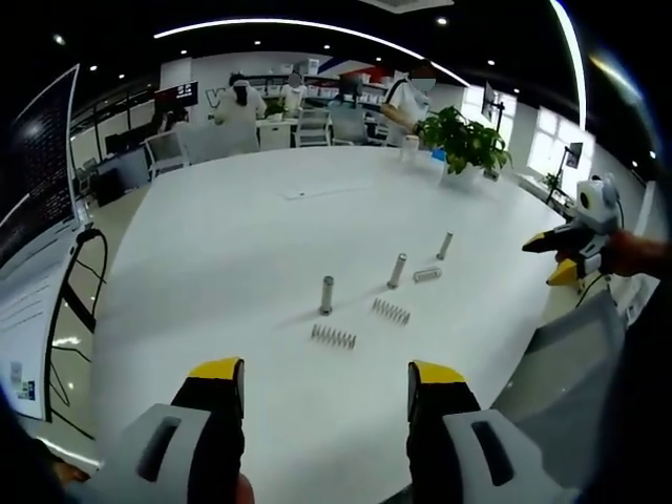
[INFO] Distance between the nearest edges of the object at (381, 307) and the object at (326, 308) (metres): 0.060 m
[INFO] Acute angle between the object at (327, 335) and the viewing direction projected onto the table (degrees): 80°
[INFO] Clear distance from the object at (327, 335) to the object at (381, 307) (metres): 0.051 m
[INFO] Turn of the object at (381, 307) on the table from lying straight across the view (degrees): 32°
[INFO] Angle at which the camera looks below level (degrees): 38°
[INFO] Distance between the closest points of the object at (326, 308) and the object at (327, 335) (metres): 0.017 m
